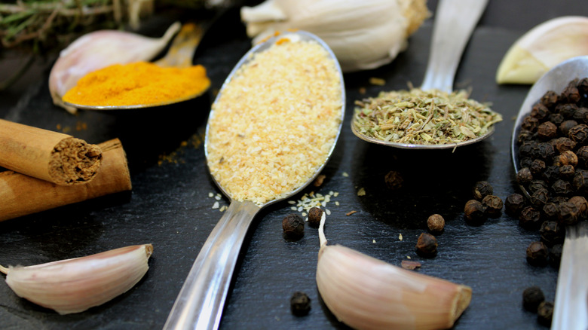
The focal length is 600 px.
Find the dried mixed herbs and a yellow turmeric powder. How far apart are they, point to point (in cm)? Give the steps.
Dried mixed herbs: at (424, 117), depth ≈ 15.2 cm
Yellow turmeric powder: at (139, 84), depth ≈ 17.0 cm
Difference across the image ≈ 7.8 cm
Depth difference = 17.0 − 15.2 = 1.8 cm
Straight-line distance = √(difference across the image² + depth difference²) = √(7.8² + 1.8²) = 8.0 cm
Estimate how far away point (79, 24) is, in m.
0.21
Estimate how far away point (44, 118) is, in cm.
18.9
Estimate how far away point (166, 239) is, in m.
0.15
